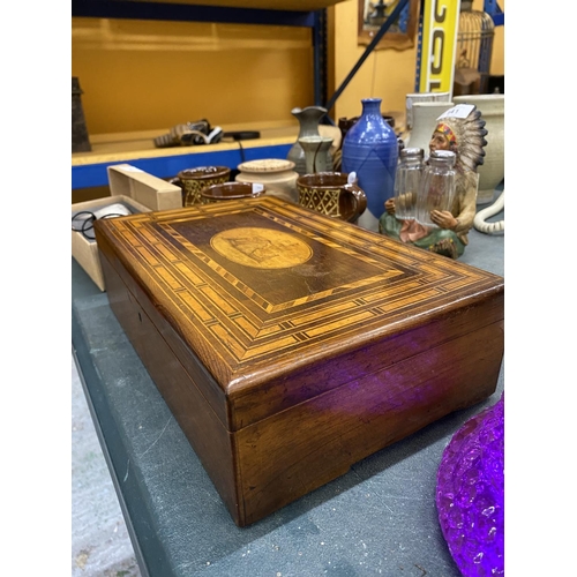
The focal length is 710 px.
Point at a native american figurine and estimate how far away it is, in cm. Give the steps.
Position in the image: (464, 204)
Opposite edges: (426, 248), (476, 107)
Apparent size = √((476 − 426)² + (248 − 107)²) = 150 px
True size ≈ 18.0 cm
Distance from the camera = focal length × true size ÷ apparent size = 710 × 18.0 ÷ 150 = 85.2 cm
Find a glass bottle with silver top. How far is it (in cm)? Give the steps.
Position in the image: (436, 186)
Opposite edges: (425, 225), (447, 150)
Apparent size = √((447 − 425)² + (225 − 150)²) = 78 px
True size ≈ 9.2 cm
Distance from the camera = focal length × true size ÷ apparent size = 710 × 9.2 ÷ 78 = 83.7 cm
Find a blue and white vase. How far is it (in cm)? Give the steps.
Position in the image: (372, 159)
Opposite edges: (369, 98), (374, 231)
Apparent size = √((374 − 369)² + (231 − 98)²) = 133 px
True size ≈ 17.7 cm
Distance from the camera = focal length × true size ÷ apparent size = 710 × 17.7 ÷ 133 = 94.5 cm
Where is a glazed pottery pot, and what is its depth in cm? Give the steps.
Position in the image: (493, 142)
Opposite edges: (487, 95), (492, 201)
Apparent size = √((492 − 487)² + (201 − 95)²) = 106 px
True size ≈ 15.6 cm
Distance from the camera = focal length × true size ÷ apparent size = 710 × 15.6 ÷ 106 = 104.5 cm
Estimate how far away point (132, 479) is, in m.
0.62
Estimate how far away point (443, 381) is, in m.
0.63
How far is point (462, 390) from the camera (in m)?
0.65
